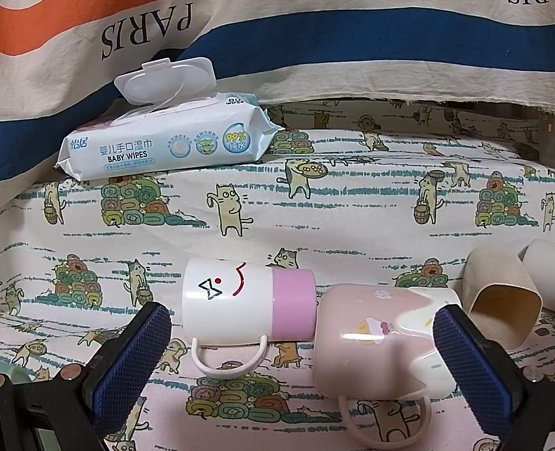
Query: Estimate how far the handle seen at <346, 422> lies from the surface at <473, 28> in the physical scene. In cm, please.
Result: It comes to 41.3 cm.
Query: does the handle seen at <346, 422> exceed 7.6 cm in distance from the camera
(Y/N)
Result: Y.
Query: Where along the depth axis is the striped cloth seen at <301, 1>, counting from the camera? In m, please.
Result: Around 0.269 m.
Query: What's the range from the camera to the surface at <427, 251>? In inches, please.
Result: The depth is 11.8 in.
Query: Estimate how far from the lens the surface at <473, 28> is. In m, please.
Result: Looks like 0.258 m.
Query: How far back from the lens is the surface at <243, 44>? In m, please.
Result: I'd estimate 0.290 m.
